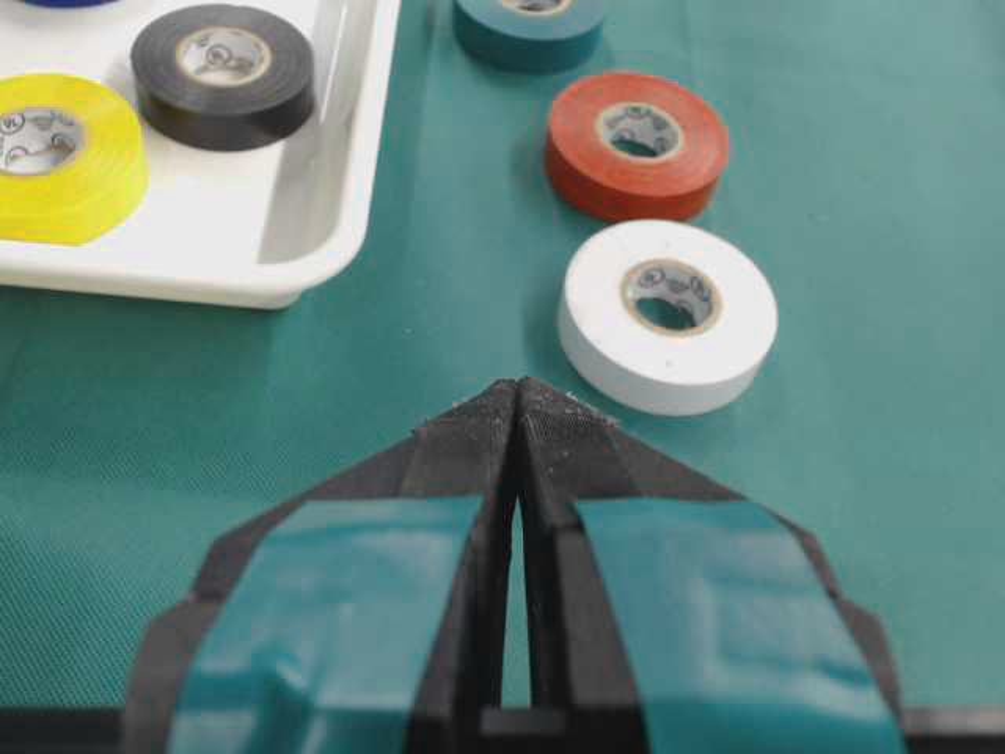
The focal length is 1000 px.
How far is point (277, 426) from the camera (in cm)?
25.5
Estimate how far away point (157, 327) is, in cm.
27.0
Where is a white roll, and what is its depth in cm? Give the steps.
Pixel: (597, 322)
Edges: (567, 269), (760, 365)
Size in the image = sqrt((760 - 567)^2 + (365 - 269)^2) = 216 px
Actual size: about 5.8 cm
Distance from the camera = focal length * actual size / size in the image = 1000 * 5.8 / 216 = 26.9 cm
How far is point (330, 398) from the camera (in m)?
0.26
